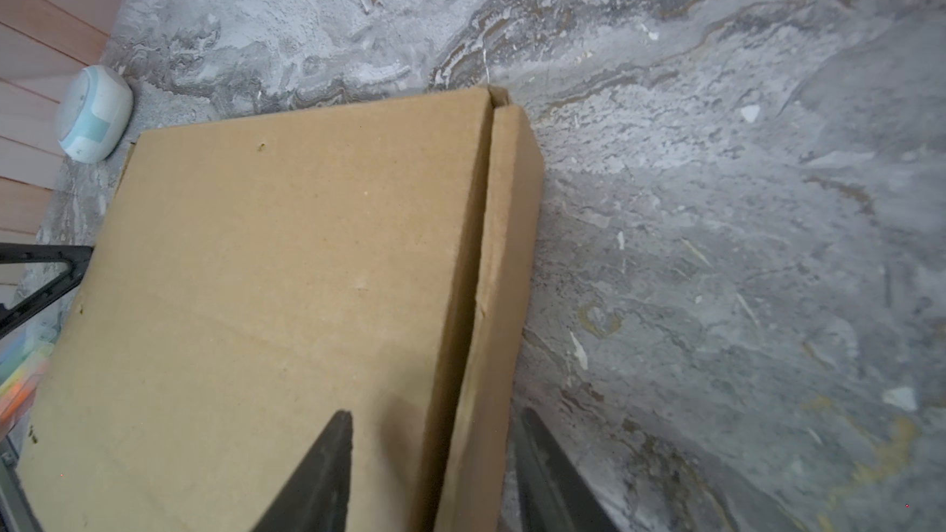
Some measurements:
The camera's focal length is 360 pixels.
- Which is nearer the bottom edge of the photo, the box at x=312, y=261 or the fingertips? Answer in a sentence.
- The fingertips are nearer the bottom of the photo than the box at x=312, y=261.
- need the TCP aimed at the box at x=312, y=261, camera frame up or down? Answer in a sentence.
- In the wrist camera image, pointing straight at the box requires the gripper to move up.
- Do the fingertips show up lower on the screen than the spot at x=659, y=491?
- No.
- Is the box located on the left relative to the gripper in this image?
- Yes.
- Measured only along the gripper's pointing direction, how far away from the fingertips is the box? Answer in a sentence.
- Only counting the approach direction, the box is forward of the fingertip plane by 58 mm.
